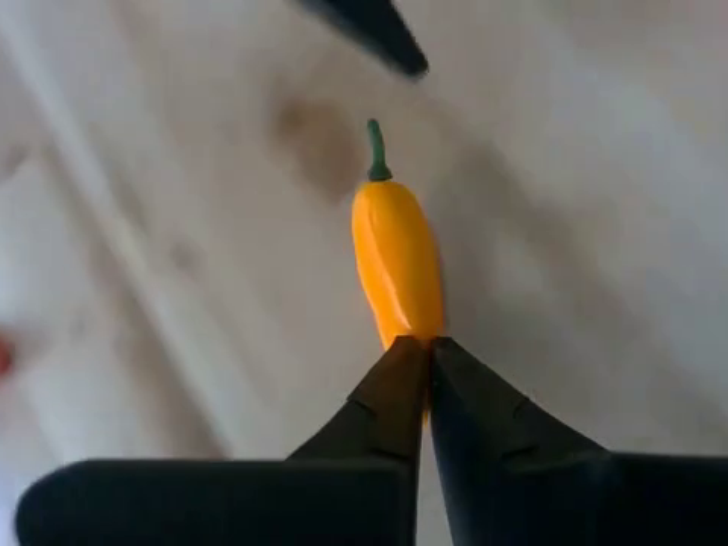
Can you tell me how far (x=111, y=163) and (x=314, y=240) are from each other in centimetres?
6.9

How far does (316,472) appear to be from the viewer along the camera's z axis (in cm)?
3.5

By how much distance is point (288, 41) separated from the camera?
13.7 centimetres

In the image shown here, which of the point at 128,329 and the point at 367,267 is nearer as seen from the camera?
the point at 367,267

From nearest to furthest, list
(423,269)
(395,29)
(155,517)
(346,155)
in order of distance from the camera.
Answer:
(155,517) → (395,29) → (423,269) → (346,155)

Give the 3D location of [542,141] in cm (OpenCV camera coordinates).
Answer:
(4.2, -3.1, 11.4)

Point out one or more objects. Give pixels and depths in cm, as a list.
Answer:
- orange pepper (398, 266): 10.4 cm

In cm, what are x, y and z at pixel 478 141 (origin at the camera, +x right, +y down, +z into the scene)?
(2.8, -3.2, 11.8)

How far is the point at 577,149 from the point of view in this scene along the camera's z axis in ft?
0.367

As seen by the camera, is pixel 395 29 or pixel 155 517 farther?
pixel 395 29

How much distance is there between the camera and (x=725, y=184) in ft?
0.337

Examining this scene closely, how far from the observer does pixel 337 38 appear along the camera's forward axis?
133 millimetres

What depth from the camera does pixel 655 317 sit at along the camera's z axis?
10.2 cm

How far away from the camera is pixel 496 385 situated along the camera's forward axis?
0.078 metres

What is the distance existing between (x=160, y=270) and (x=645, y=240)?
0.398 ft

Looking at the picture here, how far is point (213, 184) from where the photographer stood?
0.136 metres

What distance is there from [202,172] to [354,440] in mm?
100

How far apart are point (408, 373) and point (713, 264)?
71 millimetres
